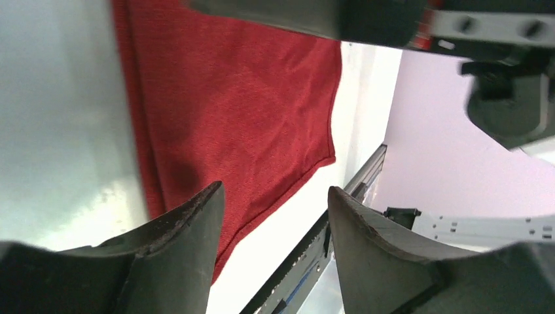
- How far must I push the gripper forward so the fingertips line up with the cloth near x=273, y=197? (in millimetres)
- 63mm
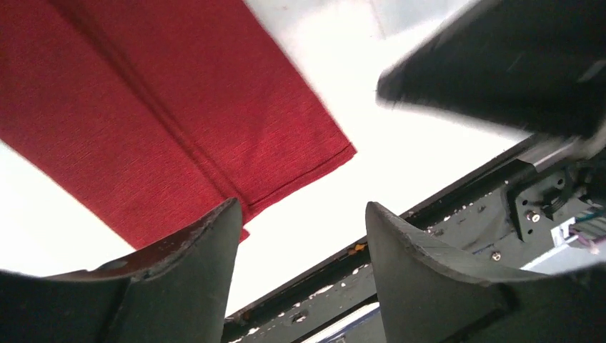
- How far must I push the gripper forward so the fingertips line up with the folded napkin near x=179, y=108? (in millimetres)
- 77mm
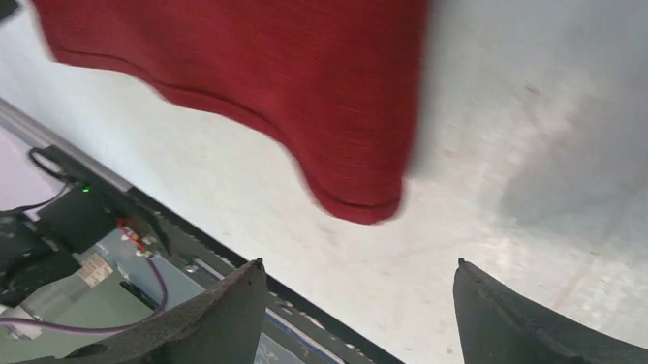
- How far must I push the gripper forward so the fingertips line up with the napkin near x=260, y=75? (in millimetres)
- 63mm
